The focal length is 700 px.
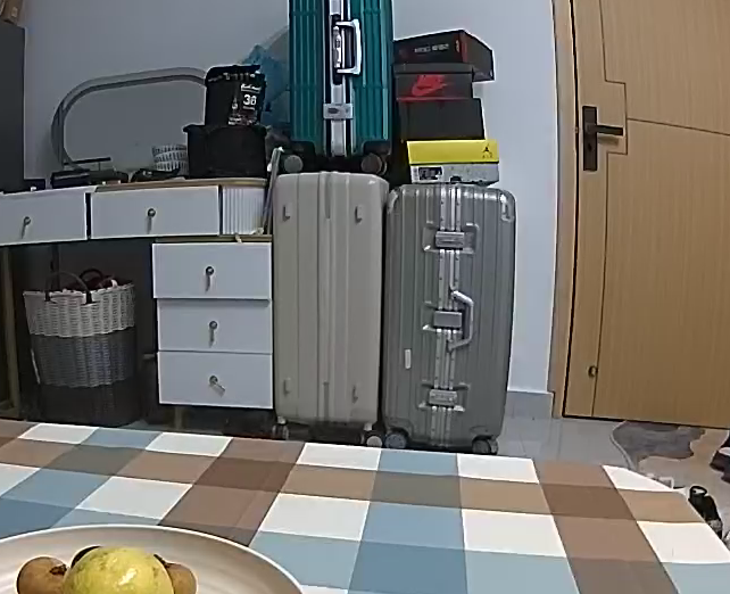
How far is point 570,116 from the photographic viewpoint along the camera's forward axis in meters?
2.230

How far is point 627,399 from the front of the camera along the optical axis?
232.3 cm

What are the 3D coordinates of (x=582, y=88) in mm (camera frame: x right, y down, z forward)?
(740, -719, 2212)

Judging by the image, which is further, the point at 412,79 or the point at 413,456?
the point at 412,79

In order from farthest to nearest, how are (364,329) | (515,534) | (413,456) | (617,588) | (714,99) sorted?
(714,99) > (364,329) > (413,456) > (515,534) > (617,588)

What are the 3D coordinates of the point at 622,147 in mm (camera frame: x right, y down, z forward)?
(873, -529, 2225)

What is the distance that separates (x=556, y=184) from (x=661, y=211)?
377 millimetres

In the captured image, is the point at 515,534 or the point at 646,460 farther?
the point at 646,460

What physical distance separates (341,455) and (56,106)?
2.283 metres

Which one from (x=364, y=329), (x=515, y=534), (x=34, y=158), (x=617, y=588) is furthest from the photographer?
(x=34, y=158)

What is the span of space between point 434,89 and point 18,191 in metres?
1.293

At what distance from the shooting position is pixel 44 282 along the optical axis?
2.244 metres

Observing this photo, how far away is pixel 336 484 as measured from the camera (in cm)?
50.5

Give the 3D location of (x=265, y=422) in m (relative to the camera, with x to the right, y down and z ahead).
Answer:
(-0.285, 0.361, 1.977)

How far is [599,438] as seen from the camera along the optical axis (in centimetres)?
211.4

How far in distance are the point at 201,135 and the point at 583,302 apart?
133.1 cm

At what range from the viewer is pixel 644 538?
428mm

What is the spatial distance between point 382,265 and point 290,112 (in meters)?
0.517

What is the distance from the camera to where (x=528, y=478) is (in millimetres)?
535

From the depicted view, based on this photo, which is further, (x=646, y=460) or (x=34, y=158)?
(x=34, y=158)

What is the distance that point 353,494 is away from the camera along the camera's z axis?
0.484m

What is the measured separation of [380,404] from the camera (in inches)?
75.77

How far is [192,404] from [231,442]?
144.4cm
